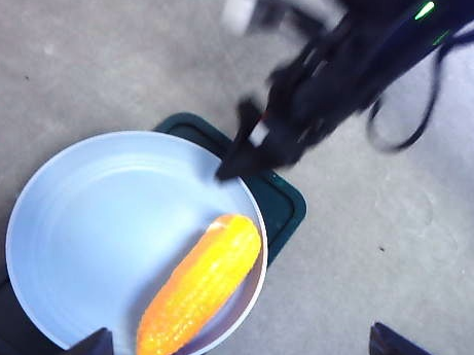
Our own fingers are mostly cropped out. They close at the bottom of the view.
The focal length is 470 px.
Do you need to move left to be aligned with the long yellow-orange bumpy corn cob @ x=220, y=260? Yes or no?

Yes.

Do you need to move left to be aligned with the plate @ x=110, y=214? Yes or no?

Yes.

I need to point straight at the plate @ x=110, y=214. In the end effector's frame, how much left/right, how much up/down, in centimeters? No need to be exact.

12cm left, 6cm down.

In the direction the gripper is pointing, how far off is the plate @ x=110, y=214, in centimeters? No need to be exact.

Around 28cm.

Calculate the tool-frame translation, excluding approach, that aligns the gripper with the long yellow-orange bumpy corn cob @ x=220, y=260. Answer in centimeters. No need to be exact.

2cm left, 8cm down.

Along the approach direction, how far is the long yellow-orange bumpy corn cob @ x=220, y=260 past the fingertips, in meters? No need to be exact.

Around 0.22m.

